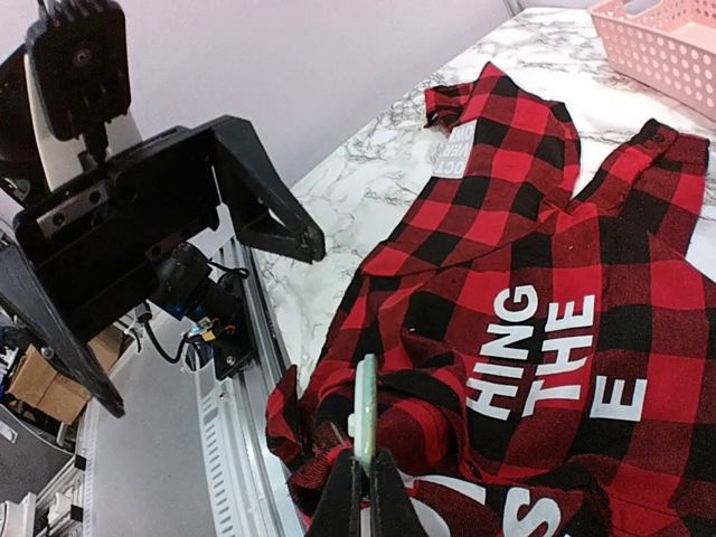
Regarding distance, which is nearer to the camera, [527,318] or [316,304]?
[527,318]

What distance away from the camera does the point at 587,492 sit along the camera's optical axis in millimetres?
141

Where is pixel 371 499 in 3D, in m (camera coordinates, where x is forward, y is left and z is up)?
(0.070, -0.002, -0.049)

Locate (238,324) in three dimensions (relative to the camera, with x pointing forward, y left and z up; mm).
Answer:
(476, 157, -75)

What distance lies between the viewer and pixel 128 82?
0.116 meters

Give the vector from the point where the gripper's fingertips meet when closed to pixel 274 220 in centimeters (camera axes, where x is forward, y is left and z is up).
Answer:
(9.4, 4.4, 7.6)

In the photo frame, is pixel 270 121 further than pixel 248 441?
Yes

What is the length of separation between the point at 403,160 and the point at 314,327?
245 millimetres

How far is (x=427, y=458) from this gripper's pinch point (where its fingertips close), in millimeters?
82

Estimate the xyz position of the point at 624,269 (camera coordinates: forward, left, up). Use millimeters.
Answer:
(225, -187, -2)

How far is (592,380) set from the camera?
18.4 centimetres

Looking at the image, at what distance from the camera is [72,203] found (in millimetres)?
131

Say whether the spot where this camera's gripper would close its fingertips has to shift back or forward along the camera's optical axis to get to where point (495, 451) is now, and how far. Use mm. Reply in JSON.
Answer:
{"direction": "forward", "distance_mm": 96}

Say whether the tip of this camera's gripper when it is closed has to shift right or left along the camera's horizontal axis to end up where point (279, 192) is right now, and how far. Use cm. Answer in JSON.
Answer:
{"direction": "left", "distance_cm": 3.4}

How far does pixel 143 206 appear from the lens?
15.5 centimetres

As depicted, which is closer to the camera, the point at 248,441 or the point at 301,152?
the point at 248,441

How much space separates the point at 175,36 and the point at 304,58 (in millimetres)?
215

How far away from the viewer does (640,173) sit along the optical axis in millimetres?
252

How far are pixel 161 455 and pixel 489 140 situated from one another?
562 mm

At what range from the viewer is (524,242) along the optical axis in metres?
0.288

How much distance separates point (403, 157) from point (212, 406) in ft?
1.324

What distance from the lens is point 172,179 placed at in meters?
0.160

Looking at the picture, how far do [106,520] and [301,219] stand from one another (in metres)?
0.610

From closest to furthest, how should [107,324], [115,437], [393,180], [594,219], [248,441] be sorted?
[107,324], [594,219], [248,441], [393,180], [115,437]

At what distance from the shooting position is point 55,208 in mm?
128

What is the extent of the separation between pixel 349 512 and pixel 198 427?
1.427 feet

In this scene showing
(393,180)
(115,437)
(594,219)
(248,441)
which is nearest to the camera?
(594,219)
